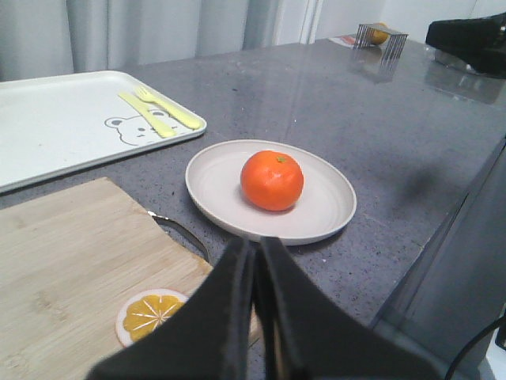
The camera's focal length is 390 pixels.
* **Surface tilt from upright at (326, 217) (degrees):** 74
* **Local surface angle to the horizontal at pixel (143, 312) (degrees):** 4
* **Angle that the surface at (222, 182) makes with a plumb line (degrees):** 81
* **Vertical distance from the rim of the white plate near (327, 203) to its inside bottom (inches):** 1.0
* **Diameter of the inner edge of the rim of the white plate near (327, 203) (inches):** 7.4
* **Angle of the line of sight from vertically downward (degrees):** 57
